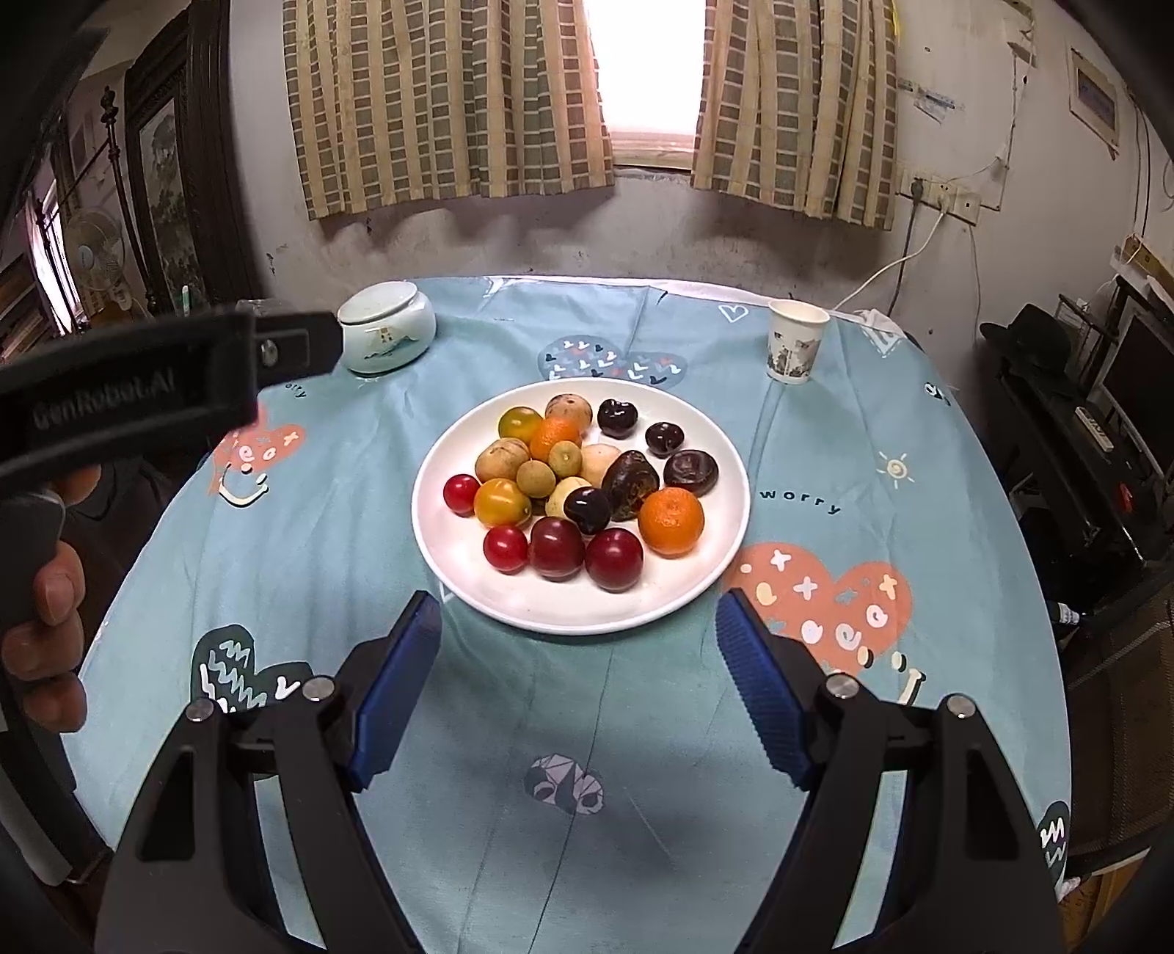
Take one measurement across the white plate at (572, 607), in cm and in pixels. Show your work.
Real size ≈ 24.8 cm
Edges: (412, 507), (749, 507)
Size in pixels = 749 − 412 = 337 px
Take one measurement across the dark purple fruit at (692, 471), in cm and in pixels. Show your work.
Real size ≈ 4.3 cm
Edges: (665, 462), (717, 479)
Size in pixels = √((717 − 665)² + (479 − 462)²) = 55 px
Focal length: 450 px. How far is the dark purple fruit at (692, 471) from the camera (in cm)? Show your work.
Distance from the camera = focal length × real size / size in pixels = 450 × 4.3 / 55 = 35.2 cm
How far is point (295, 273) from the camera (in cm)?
121.3
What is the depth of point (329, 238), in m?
1.12
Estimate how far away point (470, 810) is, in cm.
20.3
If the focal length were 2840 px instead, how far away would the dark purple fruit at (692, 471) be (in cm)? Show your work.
Distance from the camera = focal length × real size / size in pixels = 2840 × 4.3 / 55 = 222.0 cm
